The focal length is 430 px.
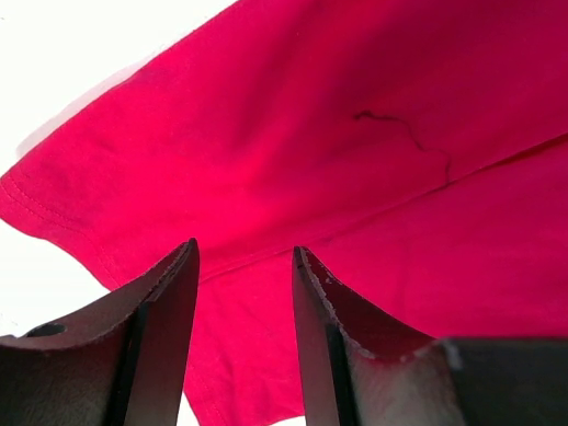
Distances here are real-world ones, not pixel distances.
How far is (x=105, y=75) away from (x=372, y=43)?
0.384ft

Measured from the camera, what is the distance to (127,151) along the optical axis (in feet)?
0.649

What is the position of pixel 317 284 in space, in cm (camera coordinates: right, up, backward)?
(0.8, -1.7, -10.6)

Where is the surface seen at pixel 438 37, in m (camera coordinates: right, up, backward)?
(0.055, 0.063, -0.154)

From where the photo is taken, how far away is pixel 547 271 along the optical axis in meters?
0.190

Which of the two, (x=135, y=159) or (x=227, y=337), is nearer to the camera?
(x=135, y=159)

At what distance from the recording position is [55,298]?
0.270 meters

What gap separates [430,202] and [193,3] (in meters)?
0.127

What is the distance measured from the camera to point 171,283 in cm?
10.6

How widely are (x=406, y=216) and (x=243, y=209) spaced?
75 millimetres

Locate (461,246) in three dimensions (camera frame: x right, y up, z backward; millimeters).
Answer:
(78, -15, -194)

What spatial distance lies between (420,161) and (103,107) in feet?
0.455

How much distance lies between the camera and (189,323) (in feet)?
0.438

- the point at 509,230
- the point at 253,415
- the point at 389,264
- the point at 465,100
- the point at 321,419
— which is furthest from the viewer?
the point at 253,415

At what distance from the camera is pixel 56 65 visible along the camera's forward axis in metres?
0.191

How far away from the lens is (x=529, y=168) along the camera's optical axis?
6.71 inches

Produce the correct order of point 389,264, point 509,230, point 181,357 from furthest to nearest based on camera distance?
point 389,264
point 509,230
point 181,357

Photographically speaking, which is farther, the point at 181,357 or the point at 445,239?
the point at 445,239

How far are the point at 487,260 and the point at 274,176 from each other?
0.333 ft

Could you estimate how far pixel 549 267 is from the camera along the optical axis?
18.9 cm

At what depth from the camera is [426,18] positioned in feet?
0.496

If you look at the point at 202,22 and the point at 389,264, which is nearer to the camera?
the point at 202,22

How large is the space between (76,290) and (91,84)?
136 mm
